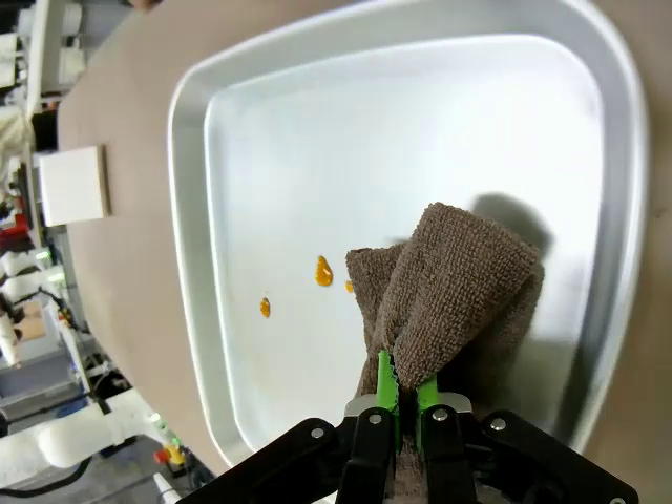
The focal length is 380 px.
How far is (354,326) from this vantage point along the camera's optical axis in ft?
0.71

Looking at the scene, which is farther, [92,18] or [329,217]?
[92,18]

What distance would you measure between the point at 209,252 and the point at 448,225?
8.77 inches

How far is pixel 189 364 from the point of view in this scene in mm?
397

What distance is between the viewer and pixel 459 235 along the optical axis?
122mm

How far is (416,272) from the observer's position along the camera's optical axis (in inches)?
5.14

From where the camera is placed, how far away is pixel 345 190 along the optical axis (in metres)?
0.20

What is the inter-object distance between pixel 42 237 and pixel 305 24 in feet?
7.39

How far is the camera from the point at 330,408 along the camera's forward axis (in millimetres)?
247

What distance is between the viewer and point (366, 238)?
195 mm

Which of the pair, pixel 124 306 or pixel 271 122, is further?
pixel 124 306

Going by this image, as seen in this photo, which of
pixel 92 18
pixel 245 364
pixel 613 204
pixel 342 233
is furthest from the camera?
pixel 92 18

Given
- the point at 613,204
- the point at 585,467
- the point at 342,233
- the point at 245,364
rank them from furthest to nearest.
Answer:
1. the point at 245,364
2. the point at 342,233
3. the point at 613,204
4. the point at 585,467

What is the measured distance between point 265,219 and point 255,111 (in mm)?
71

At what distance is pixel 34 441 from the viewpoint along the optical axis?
23.60 inches

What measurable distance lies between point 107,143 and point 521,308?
0.53 meters

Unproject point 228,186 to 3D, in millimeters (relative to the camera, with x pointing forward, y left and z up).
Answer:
(268, 74, 56)

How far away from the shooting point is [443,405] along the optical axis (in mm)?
100

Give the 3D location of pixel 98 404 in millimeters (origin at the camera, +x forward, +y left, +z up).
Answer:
(763, 558, -340)

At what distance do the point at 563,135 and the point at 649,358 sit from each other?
9.4cm

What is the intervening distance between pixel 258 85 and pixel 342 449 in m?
0.21

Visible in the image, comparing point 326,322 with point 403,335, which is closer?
point 403,335

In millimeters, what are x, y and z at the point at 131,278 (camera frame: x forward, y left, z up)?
(473, 269, -21)
